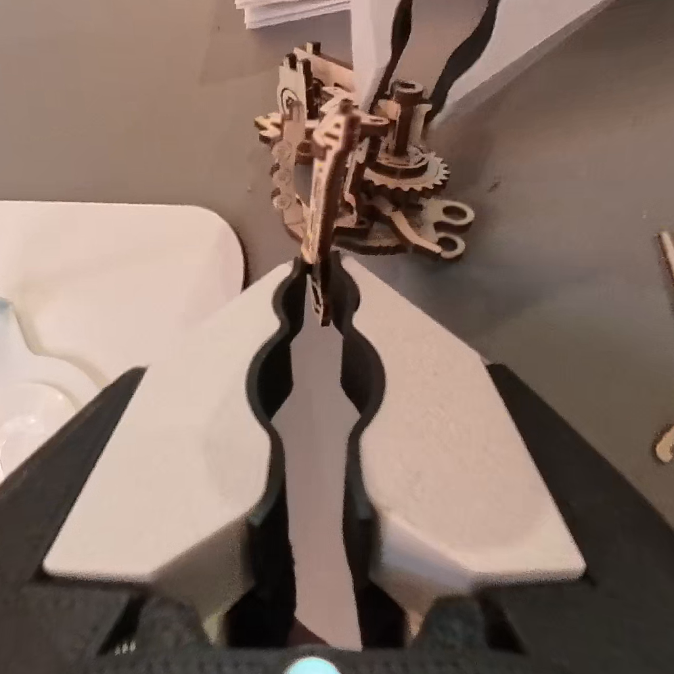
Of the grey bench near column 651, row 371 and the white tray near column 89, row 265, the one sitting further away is the white tray.
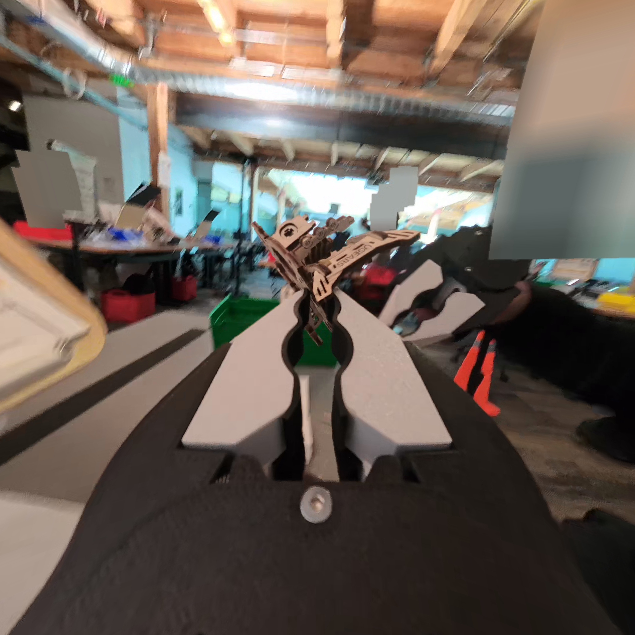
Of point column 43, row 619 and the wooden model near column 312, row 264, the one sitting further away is the wooden model near column 312, row 264.
